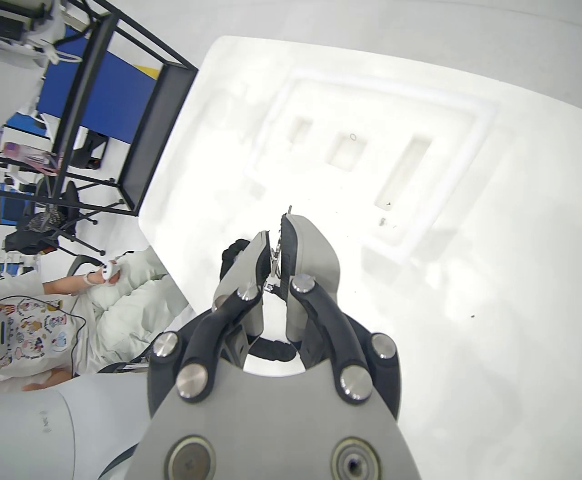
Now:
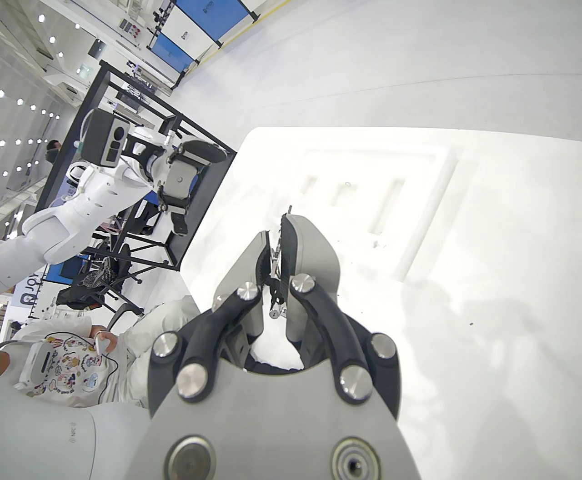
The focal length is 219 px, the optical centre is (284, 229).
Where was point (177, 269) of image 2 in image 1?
[136, 214]
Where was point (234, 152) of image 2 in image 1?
[195, 69]
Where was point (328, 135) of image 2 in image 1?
[328, 60]
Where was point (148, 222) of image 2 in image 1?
[93, 154]
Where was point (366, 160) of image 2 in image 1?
[380, 106]
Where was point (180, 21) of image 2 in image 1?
out of view
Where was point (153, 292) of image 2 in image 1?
[113, 234]
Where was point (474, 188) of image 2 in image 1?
[508, 164]
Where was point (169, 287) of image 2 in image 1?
[130, 229]
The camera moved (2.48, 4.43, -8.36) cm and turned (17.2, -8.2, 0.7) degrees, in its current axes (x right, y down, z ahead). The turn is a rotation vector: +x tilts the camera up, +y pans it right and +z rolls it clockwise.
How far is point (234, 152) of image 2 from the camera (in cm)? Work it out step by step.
In image 1: (195, 69)
Lens distortion: small
With the camera's turn undone = (195, 69) rotated by (-17.2, 8.2, -0.7) degrees = (238, 159)
Parallax in y = 159 - 152 = 7 px, too small to triangulate
Depth ≈ 117.2 cm
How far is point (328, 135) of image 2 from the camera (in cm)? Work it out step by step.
In image 1: (328, 60)
Lens distortion: too large to triangulate
Depth ≈ 48.1 cm
